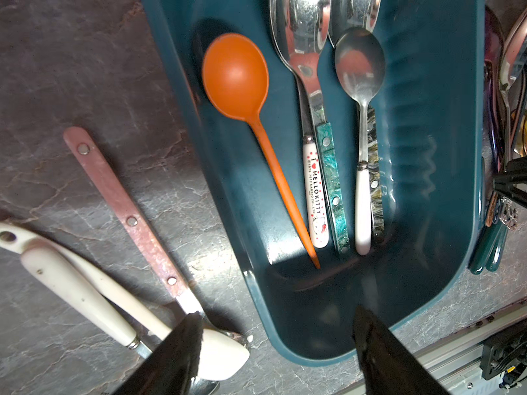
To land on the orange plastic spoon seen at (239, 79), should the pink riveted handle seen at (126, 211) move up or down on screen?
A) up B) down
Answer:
A
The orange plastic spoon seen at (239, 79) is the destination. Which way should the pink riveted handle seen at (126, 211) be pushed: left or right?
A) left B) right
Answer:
B
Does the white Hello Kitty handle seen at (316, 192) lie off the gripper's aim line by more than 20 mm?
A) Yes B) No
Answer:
A
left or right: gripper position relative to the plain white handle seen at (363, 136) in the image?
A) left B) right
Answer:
A
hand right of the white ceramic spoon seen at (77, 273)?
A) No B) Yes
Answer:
B
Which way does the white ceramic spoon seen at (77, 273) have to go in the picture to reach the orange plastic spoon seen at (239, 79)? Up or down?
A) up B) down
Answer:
A
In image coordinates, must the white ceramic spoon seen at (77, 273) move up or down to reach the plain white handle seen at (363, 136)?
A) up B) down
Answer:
A
